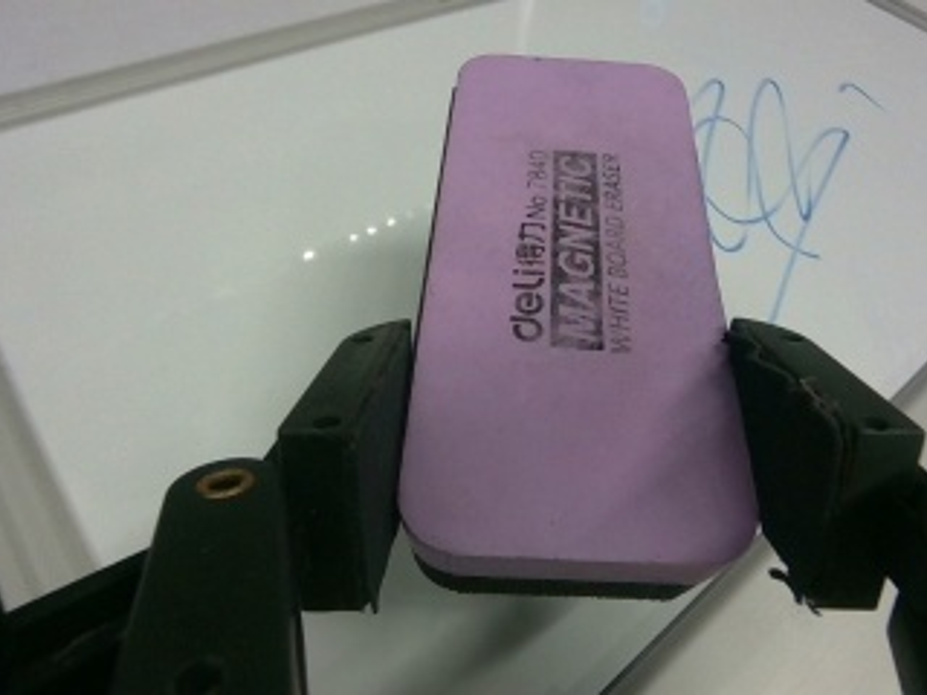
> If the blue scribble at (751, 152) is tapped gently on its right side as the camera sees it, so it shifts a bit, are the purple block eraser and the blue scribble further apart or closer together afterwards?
closer together
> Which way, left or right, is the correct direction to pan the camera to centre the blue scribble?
right
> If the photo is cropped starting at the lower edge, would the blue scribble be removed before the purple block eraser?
no
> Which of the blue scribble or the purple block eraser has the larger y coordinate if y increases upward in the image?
the blue scribble
